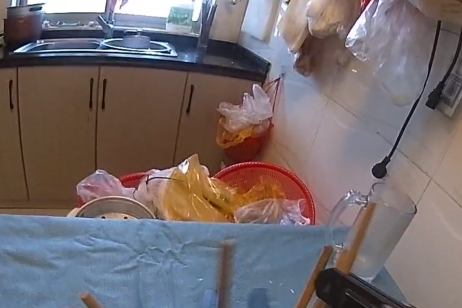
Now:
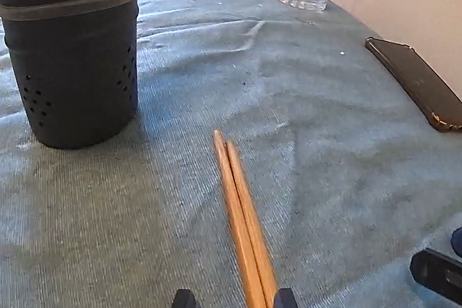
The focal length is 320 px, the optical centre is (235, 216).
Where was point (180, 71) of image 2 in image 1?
out of view
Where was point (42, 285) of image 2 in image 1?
out of view
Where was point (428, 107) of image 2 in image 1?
out of view
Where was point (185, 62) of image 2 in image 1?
out of view
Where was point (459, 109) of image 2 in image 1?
out of view
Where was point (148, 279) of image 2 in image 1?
out of view
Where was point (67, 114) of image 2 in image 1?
out of view
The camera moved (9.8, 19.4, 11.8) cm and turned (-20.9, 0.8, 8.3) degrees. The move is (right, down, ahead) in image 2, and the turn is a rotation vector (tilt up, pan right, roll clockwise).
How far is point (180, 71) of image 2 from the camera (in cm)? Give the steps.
In image 1: out of view, so can't triangulate
Depth ≈ 22.8 cm
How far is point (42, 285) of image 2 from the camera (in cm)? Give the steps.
In image 1: out of view, so can't triangulate
Depth ≈ 12.4 cm
